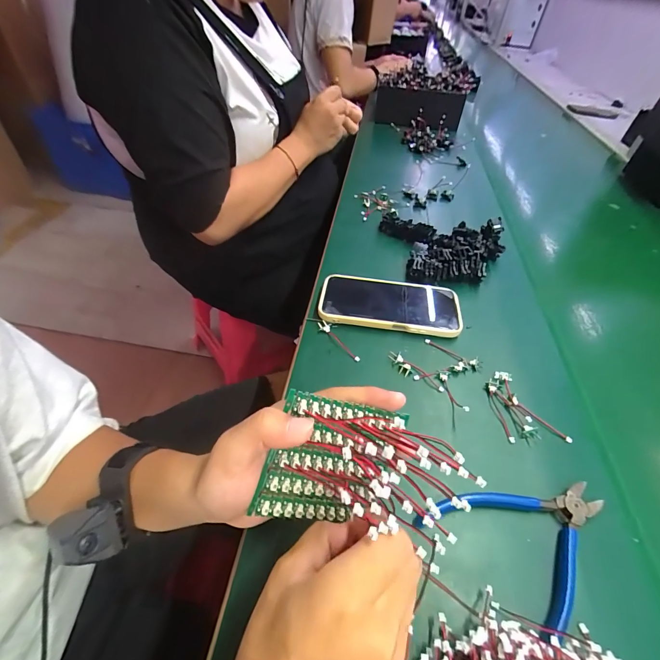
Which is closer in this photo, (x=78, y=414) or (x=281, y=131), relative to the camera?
(x=78, y=414)

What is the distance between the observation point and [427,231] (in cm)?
51.4

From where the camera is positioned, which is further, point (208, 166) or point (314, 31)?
point (314, 31)

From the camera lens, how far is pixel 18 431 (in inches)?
10.05

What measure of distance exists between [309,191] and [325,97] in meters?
0.154

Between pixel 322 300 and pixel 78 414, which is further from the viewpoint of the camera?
pixel 322 300

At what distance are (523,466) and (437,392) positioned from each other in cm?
9.7

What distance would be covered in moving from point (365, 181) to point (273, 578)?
0.708 metres

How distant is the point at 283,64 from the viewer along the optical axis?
668 millimetres

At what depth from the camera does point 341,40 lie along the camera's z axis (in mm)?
1013

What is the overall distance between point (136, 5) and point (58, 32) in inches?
69.97

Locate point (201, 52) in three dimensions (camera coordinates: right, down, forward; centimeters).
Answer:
(-17.2, -37.2, 45.3)

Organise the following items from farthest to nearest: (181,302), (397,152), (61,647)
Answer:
1. (181,302)
2. (397,152)
3. (61,647)

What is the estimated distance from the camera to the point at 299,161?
640mm

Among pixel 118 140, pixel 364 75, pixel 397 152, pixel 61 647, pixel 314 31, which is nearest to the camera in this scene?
pixel 61 647

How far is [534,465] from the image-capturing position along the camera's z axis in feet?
0.988

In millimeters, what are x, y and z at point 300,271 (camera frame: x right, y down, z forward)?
(-59, -116, 675)

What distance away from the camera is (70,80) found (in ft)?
5.353

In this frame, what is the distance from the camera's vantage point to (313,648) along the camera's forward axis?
0.146 meters

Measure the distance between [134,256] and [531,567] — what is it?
1.776 meters

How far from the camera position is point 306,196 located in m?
0.652

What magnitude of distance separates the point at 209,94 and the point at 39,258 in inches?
63.21

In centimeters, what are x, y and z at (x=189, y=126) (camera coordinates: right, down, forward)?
(-19.6, -28.2, 47.0)
